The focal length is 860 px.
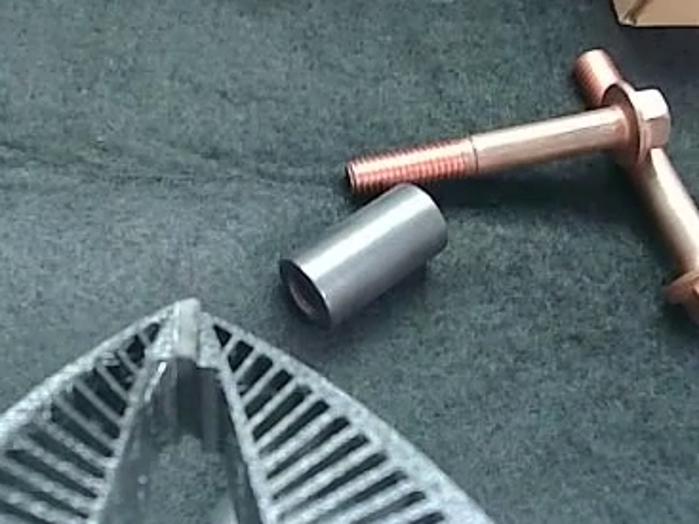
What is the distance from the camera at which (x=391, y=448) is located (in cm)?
9.8

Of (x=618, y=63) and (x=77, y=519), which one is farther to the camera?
(x=618, y=63)

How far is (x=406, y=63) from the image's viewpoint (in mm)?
215

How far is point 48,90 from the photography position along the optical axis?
0.191 metres

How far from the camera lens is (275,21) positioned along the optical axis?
21.1cm

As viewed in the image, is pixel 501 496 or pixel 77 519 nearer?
pixel 77 519

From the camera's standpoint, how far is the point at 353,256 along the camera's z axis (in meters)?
0.176

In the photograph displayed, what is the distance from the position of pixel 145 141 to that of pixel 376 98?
0.057 meters

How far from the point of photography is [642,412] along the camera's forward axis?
19.5cm

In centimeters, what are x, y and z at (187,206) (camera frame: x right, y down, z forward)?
(-3.6, -1.2, 18.8)

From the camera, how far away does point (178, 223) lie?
186 mm

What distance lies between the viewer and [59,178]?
18.4 cm

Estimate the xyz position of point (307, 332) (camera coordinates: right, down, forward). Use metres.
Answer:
(-0.009, 0.015, 0.184)

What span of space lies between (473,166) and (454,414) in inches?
2.13

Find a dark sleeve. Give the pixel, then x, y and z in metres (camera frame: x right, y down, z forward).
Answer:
(366, 260), at (0.003, 0.000, 0.178)

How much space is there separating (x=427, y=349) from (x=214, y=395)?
84mm

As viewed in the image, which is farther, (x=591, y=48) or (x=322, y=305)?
(x=591, y=48)

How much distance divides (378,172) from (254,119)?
0.032m
